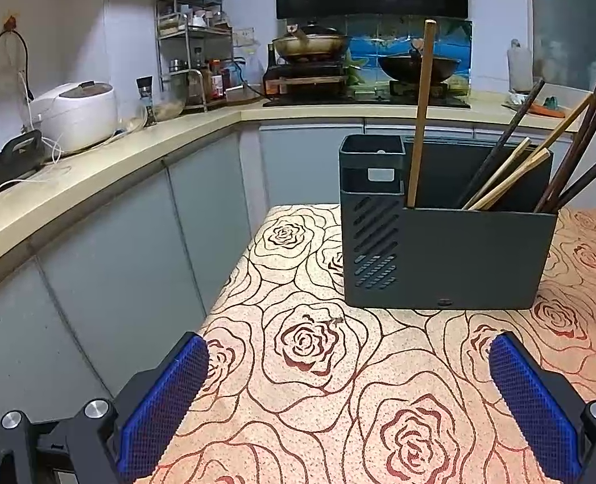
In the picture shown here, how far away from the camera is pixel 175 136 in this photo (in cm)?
82.4

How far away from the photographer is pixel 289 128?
1.15 meters

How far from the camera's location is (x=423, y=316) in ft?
1.08

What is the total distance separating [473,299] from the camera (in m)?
0.32

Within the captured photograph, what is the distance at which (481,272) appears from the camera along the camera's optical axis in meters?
0.30

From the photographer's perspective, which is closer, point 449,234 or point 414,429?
point 414,429

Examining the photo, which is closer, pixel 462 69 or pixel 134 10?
pixel 134 10

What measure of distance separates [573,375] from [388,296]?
0.20m

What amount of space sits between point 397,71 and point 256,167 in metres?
0.63

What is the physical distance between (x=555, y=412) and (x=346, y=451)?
7.51 inches

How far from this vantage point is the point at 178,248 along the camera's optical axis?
89.1 centimetres

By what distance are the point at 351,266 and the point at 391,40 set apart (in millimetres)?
1455

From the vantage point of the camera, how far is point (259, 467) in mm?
208

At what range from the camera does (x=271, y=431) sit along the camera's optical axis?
0.23 meters

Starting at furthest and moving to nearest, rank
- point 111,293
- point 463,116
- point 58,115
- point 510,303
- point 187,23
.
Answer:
point 187,23
point 463,116
point 58,115
point 111,293
point 510,303

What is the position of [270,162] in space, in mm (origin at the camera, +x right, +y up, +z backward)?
(-100, 281, -1231)

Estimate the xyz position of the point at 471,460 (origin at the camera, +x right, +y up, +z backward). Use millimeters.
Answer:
(114, -153, -185)

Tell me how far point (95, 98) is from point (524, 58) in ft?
5.47

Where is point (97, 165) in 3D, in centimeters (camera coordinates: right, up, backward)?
(-43.8, 16.1, -65.6)

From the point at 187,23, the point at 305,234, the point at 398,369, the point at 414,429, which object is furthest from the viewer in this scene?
the point at 187,23

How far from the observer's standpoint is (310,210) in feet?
1.95

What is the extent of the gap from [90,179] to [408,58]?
3.436 ft

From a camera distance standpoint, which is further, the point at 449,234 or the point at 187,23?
the point at 187,23
